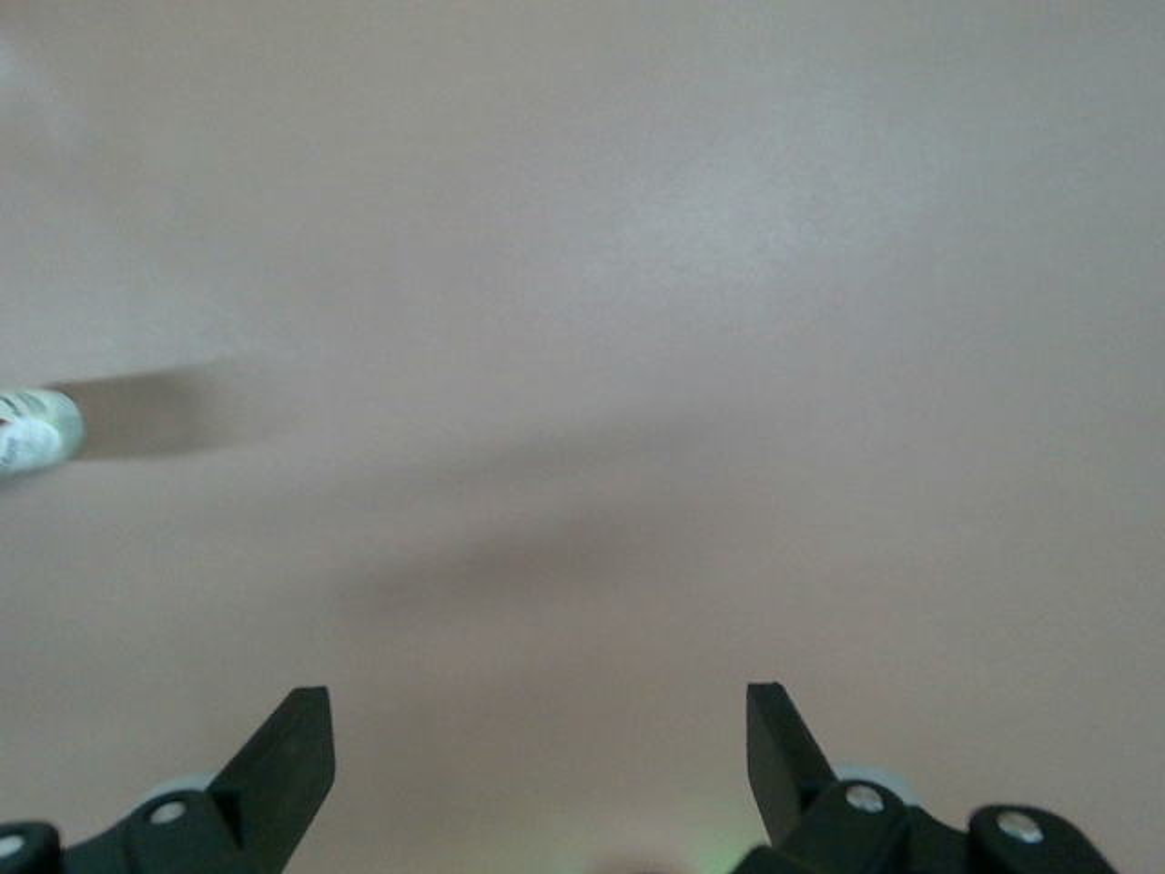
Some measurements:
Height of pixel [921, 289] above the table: 0.0 centimetres.
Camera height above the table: 61.9 centimetres.
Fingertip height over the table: 46.8 centimetres.
